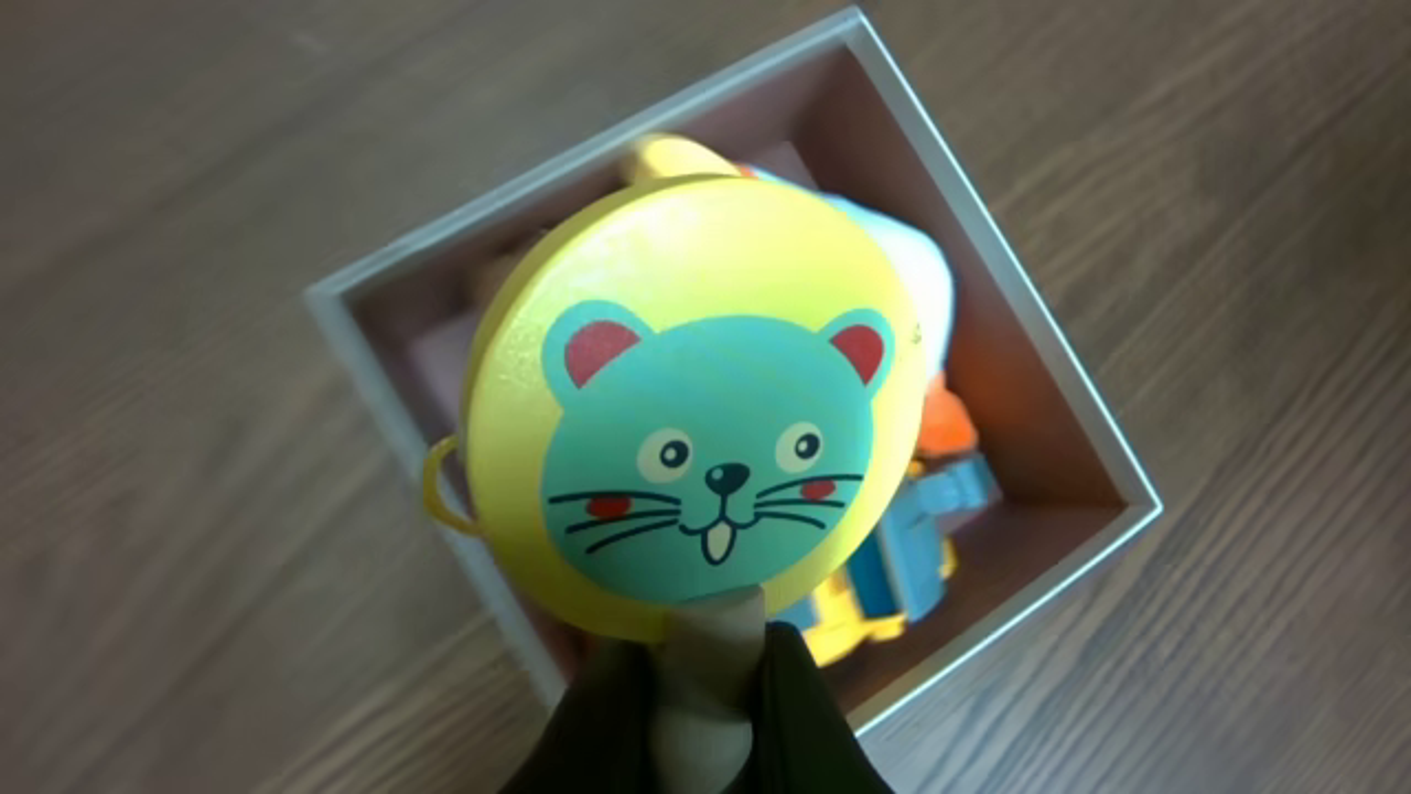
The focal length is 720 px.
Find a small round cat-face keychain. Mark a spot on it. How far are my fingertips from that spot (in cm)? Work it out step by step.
Where the fingertips would meet: at (701, 652), depth: about 9.5 cm
Small round cat-face keychain: at (684, 440), depth: about 7.3 cm
Forward = object depth - fingertip depth = 7.3 - 9.5 = -2.2 cm
Right of the fingertips: about -0.1 cm
Down from the fingertips: about -3.0 cm
Total distance = sqrt(forward^2 + right^2 + down^2) = sqrt((-2.2)^2 + (-0.1)^2 + (-3.0)^2) = 3.7 cm
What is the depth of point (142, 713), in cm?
26.3
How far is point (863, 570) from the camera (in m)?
0.224
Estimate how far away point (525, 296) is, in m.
0.063
